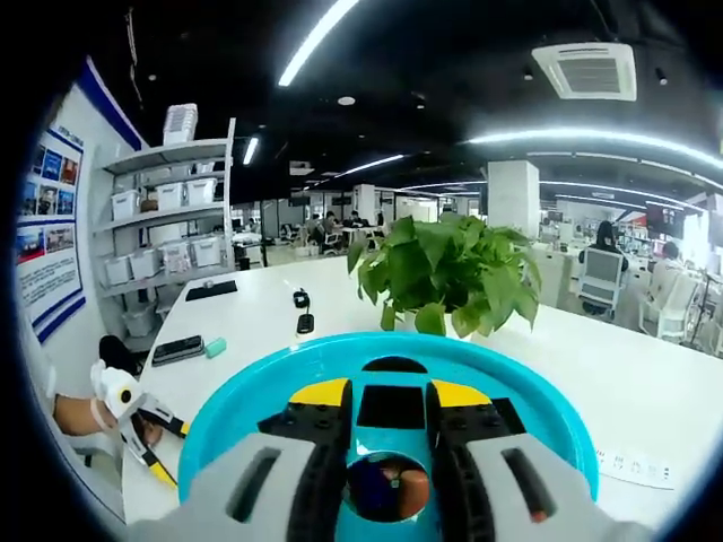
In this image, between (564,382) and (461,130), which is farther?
(461,130)

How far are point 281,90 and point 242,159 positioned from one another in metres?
2.50

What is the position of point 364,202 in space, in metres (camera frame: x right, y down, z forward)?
(-0.417, -1.873, 5.863)

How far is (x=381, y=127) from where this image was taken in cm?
340.2

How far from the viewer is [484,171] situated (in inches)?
202.51

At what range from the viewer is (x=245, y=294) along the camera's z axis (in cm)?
89.8

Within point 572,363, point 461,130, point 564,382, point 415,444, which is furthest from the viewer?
point 461,130

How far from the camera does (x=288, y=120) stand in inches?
113.17

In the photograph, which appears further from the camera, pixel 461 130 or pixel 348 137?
pixel 348 137

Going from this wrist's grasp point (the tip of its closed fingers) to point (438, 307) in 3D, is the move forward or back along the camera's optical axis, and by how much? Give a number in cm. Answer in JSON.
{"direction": "forward", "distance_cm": 20.4}

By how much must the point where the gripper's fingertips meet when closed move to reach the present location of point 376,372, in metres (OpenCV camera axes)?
(-0.014, 0.007, 0.019)

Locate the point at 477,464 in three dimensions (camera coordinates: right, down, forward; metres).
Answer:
(0.027, 0.052, 0.046)

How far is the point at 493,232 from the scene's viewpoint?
37.2cm

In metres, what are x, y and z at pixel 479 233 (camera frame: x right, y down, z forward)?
(0.161, -0.070, 0.360)

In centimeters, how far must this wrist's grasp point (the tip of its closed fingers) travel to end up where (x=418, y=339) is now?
4.7

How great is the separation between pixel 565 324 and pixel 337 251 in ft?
19.92

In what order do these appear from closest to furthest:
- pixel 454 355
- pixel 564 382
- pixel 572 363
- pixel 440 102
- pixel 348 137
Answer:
1. pixel 454 355
2. pixel 564 382
3. pixel 572 363
4. pixel 440 102
5. pixel 348 137

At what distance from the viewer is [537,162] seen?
13.683ft

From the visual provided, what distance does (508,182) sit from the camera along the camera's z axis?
4.65 meters

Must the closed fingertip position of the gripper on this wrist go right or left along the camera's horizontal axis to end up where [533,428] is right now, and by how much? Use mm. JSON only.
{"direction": "right", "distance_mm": 72}

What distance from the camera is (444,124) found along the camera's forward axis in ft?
10.42

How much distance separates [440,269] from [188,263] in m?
2.12

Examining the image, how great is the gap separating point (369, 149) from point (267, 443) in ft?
16.81

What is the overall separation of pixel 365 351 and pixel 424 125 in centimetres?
408.6

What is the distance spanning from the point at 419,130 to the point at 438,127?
0.36 meters

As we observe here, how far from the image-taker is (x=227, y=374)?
1.264 feet

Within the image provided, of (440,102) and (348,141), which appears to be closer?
(440,102)
